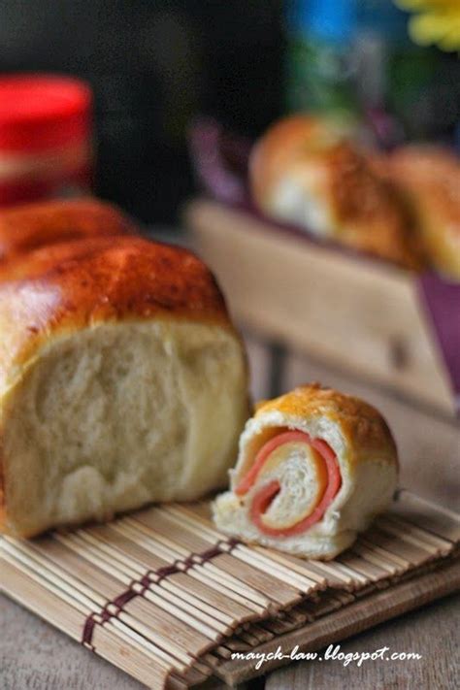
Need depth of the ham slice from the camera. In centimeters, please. 62.0 centimeters
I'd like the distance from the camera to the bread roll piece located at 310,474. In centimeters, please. 61.2 centimeters
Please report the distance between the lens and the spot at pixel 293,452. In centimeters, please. 61.4 centimeters
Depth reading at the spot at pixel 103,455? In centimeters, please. 64.6 centimeters
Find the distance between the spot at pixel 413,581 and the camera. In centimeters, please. 61.5 centimeters
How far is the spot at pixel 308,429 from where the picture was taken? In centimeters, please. 61.1 centimeters
